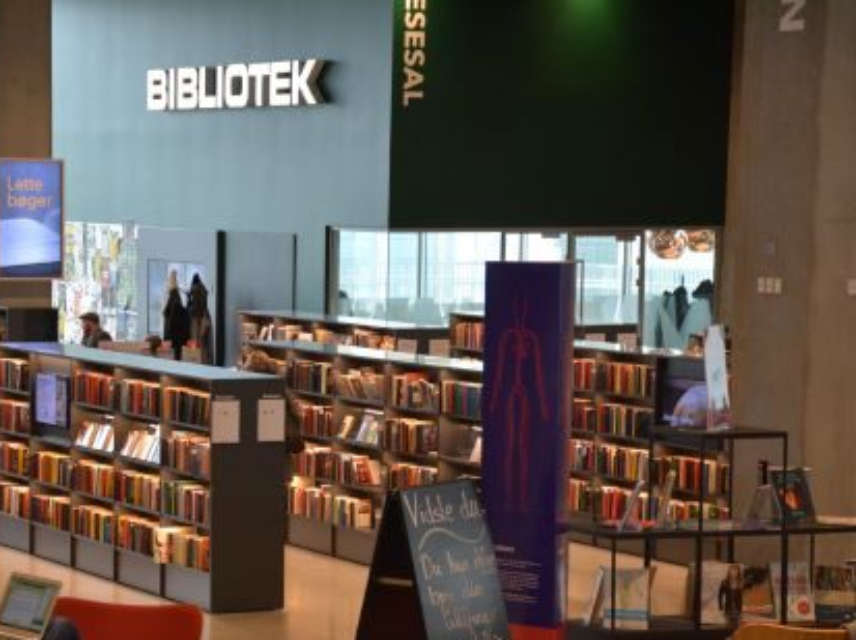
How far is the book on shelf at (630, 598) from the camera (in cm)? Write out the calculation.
Edge pixels: (627, 567), (627, 629)
True size ≈ 28.3 cm
Apparent size = 629 - 567 = 62 px
Focal length ≈ 2020 px
Depth = focal length * true size / apparent size = 2020 * 28.3 / 62 = 922.0 cm
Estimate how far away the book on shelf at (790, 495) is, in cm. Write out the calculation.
Edge pixels: (794, 467), (794, 523)
True size ≈ 26.6 cm
Apparent size = 523 - 467 = 56 px
Depth = focal length * true size / apparent size = 2020 * 26.6 / 56 = 959.5 cm
